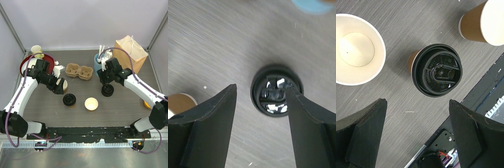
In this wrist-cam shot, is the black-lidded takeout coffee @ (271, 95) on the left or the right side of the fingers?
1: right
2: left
1

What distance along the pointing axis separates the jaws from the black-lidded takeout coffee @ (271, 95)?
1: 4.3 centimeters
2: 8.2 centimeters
1

